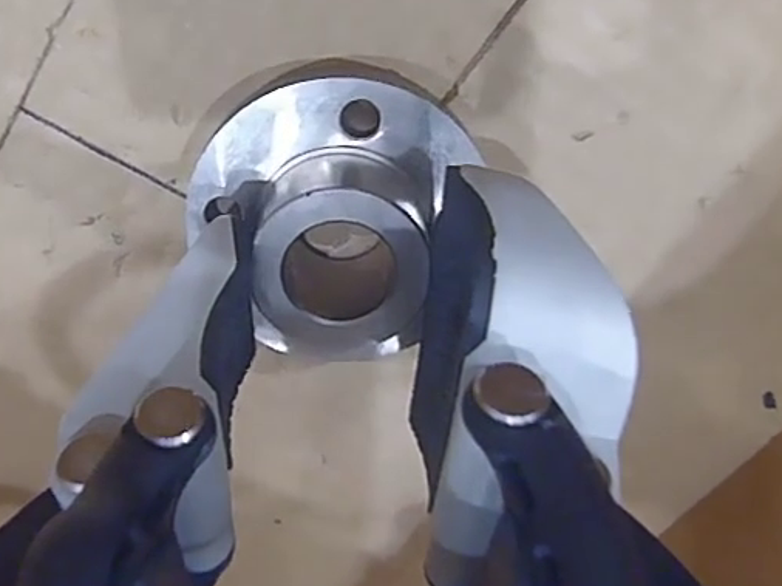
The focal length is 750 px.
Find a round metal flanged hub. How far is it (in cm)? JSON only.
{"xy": [351, 158], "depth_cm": 12.5}
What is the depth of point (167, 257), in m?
0.138
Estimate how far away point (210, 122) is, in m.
0.127
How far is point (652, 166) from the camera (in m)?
0.135
